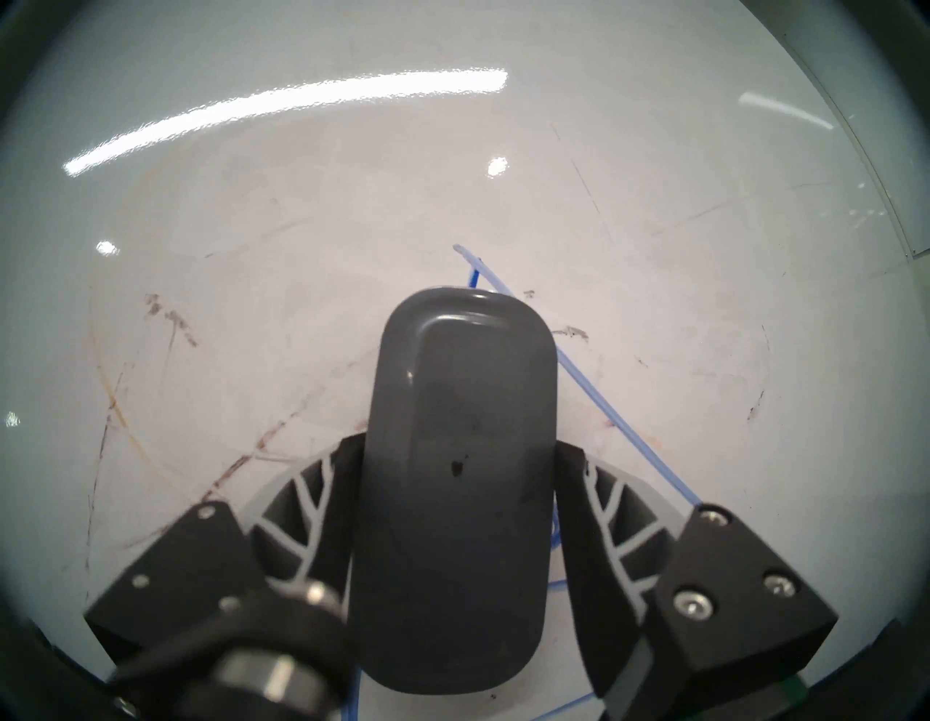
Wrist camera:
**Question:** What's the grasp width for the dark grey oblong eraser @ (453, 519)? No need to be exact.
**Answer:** 5 cm.

